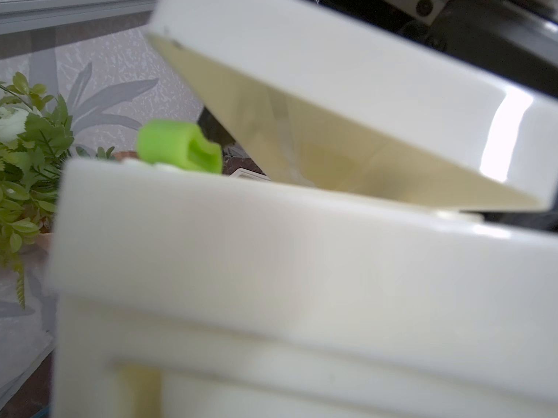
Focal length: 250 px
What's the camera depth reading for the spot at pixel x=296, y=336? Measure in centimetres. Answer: 4.8 centimetres
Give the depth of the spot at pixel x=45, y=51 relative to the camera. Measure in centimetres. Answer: 40.0 centimetres
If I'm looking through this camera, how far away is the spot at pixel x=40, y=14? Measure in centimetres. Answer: 35.7 centimetres
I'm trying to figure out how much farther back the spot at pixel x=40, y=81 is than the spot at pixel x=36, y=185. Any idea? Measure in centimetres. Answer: 9.6 centimetres
